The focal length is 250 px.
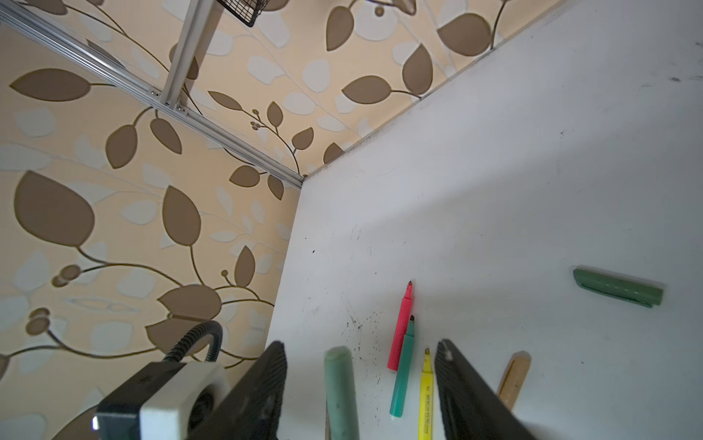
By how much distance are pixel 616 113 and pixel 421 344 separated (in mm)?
351

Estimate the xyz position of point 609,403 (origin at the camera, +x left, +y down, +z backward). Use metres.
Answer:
(-0.208, 0.149, -0.207)

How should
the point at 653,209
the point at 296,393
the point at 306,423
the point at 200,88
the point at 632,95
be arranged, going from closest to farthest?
the point at 653,209
the point at 632,95
the point at 306,423
the point at 296,393
the point at 200,88

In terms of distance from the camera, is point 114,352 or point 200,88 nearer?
point 114,352

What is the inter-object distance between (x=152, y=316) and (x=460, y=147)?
2.371 feet

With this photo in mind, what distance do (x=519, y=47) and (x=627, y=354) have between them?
0.43m

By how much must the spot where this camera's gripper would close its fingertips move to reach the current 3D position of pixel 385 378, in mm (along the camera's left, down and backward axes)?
(-37, 175, -266)

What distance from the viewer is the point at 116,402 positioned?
11.1cm

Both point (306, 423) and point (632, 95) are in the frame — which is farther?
point (306, 423)

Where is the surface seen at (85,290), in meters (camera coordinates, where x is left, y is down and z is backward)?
(0.546, 0.144, -0.490)

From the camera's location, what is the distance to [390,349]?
1.220ft

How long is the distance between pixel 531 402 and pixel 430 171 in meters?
0.33

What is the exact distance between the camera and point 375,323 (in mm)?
409

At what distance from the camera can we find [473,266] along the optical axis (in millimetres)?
331

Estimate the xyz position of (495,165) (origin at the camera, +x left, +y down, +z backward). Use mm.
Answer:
(-199, -67, -364)

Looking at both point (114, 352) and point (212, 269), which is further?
point (212, 269)

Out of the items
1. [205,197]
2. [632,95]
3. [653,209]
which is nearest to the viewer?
[653,209]

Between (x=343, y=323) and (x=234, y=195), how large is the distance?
0.52 metres

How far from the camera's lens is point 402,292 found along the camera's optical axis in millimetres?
395

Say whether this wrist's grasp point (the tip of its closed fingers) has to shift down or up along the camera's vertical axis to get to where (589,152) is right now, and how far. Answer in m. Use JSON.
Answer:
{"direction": "up", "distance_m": 0.116}

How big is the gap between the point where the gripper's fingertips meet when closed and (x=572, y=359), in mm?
255

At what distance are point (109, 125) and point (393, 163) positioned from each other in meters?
0.67

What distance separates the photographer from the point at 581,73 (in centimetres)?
32.5

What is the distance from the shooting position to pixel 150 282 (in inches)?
22.11

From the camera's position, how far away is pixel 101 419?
10.9 centimetres

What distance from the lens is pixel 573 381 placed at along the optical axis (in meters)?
0.23

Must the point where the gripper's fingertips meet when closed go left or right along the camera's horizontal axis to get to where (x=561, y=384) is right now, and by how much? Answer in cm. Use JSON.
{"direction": "right", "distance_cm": 18.9}
